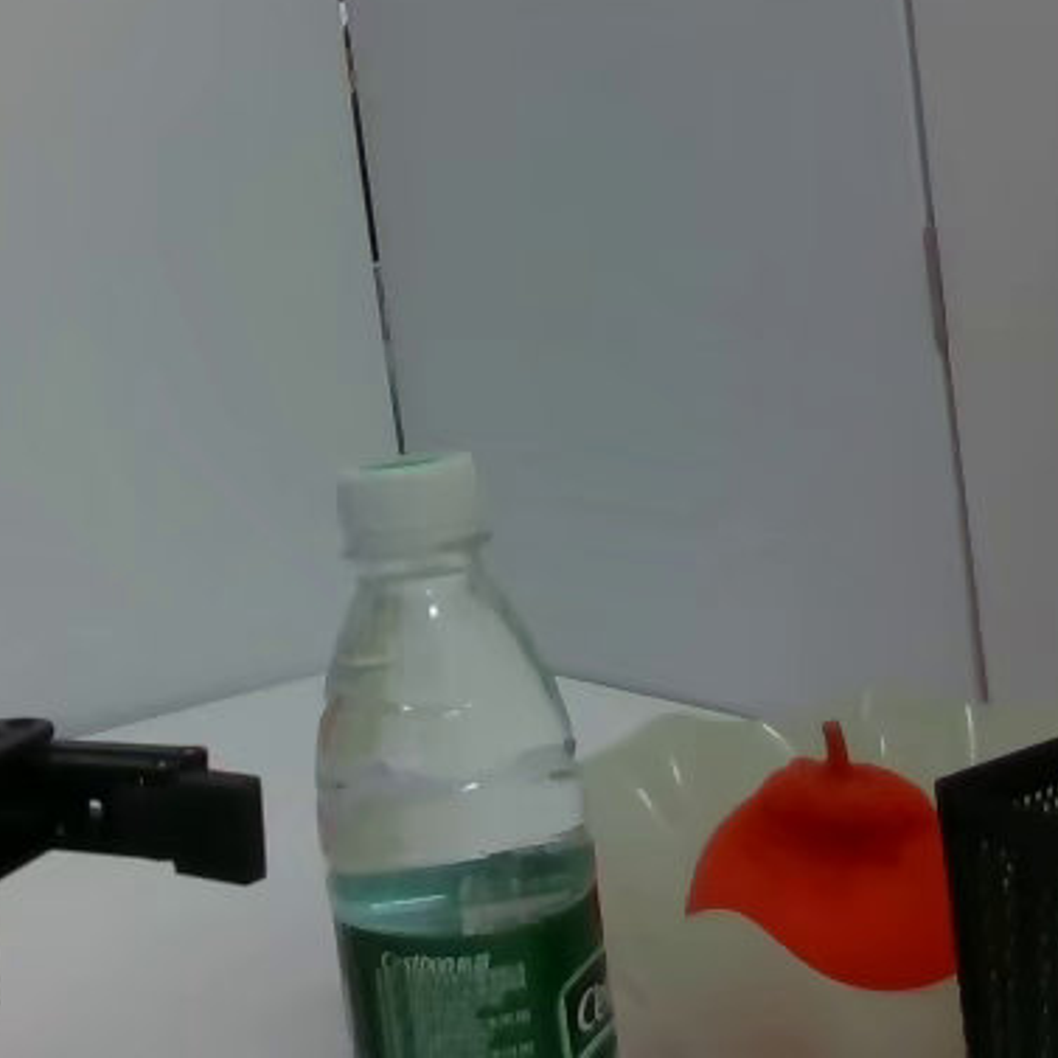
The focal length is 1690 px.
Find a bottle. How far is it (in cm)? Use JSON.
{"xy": [450, 837], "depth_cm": 35.7}
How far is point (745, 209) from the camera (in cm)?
73.2
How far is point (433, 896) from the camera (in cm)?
35.7
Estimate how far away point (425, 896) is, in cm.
35.8
